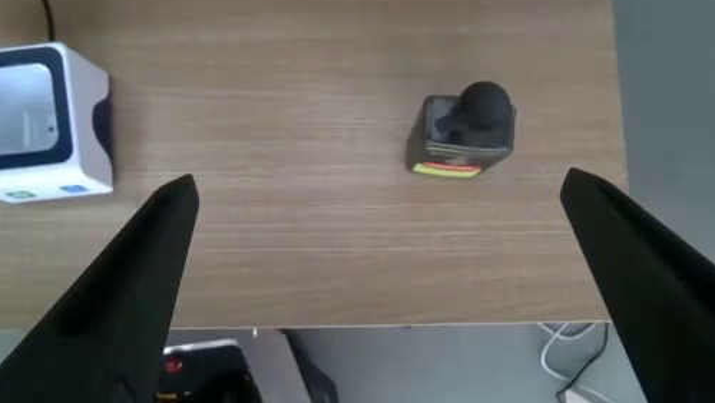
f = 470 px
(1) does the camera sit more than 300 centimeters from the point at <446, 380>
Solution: no
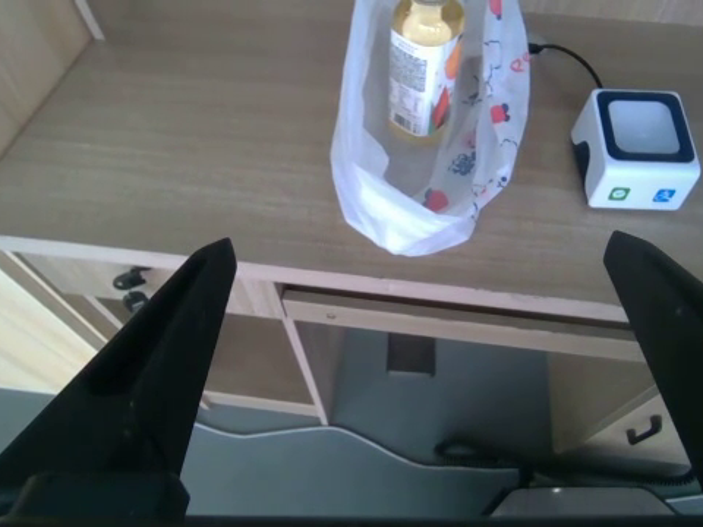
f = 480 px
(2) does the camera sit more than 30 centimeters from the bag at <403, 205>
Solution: yes
